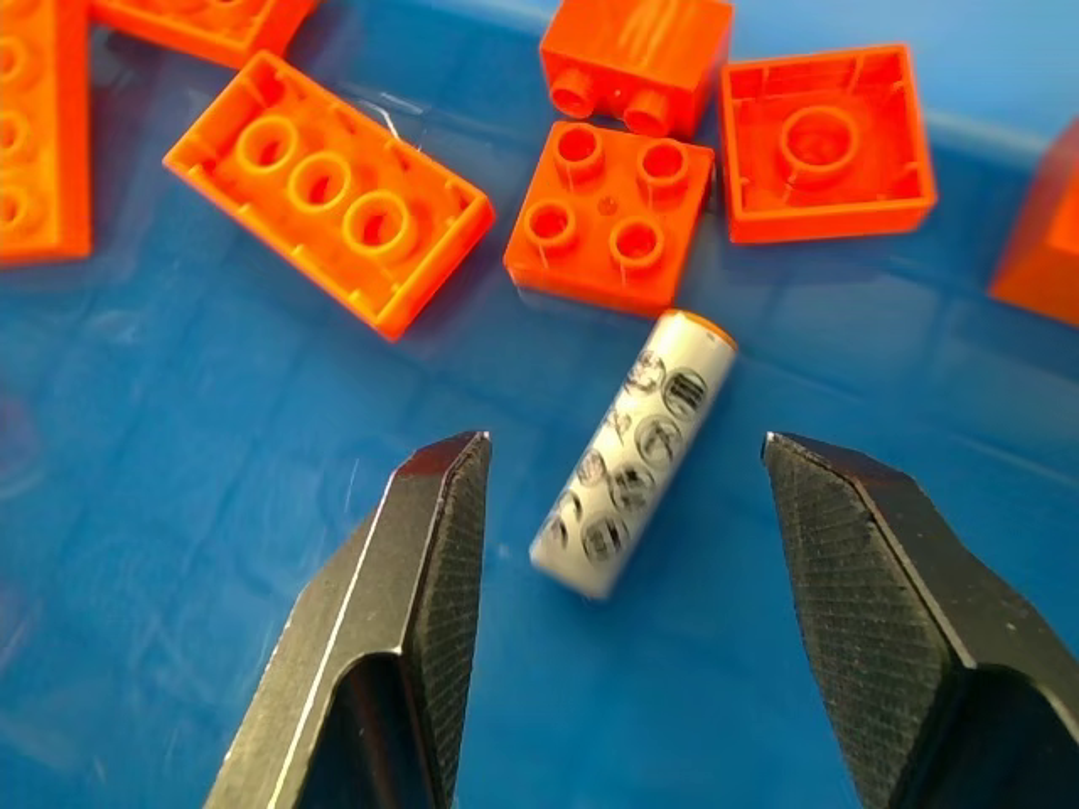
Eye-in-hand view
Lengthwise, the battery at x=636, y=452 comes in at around 5 centimetres.
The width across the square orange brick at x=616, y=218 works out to 3 centimetres.
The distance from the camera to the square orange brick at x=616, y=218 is 13 centimetres.
